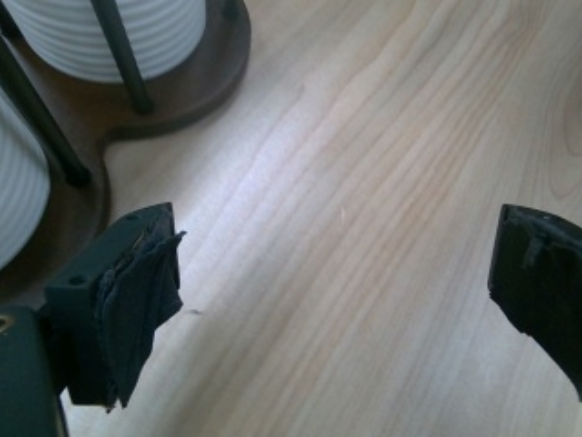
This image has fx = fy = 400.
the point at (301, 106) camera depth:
18.2 cm
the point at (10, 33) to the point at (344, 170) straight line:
14.7 cm
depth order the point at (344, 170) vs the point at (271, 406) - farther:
the point at (344, 170)
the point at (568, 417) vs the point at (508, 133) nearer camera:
the point at (568, 417)
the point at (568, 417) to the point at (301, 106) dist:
16.7 cm
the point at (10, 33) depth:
15.7 cm
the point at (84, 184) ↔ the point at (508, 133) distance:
19.3 cm
